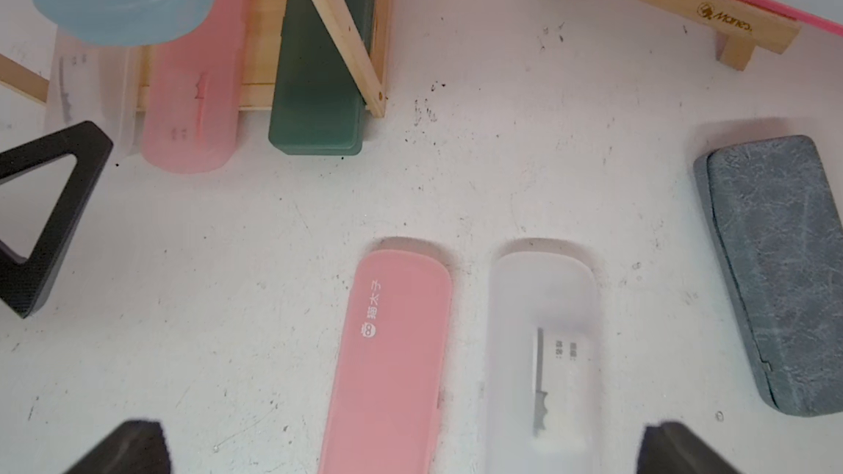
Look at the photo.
(1) Determine if the pink shelf case located at (x=195, y=95) sits right or left of the grey block located at (x=794, y=273) in the picture.
Solution: Left
(2) To bring the pink shelf case located at (x=195, y=95) over to the grey block located at (x=794, y=273), does the robot need to move it down or up in the image?
Solution: Down
(3) Seen in the photo, is the grey block located at (x=794, y=273) positioned left or right of the whitish shelf case located at (x=93, y=87)?
Solution: Right
(4) Assuming the whitish shelf case located at (x=93, y=87) stays put, should the grey block located at (x=794, y=273) be carried down or up in the picture to reach it?
Solution: Up
